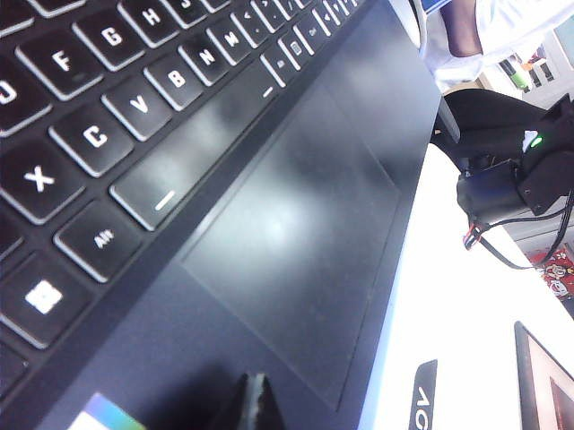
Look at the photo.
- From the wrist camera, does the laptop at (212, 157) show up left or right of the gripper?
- left
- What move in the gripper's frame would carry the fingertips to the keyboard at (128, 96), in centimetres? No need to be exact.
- left by 3 centimetres, then up by 6 centimetres, then forward by 4 centimetres
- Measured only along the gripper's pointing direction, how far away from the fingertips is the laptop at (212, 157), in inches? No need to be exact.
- 2 inches
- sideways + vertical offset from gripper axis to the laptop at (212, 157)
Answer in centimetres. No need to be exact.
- left by 2 centimetres, then up by 4 centimetres
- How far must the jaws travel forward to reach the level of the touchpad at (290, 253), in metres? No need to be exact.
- 0.04 metres
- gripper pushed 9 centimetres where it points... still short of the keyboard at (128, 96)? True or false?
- false
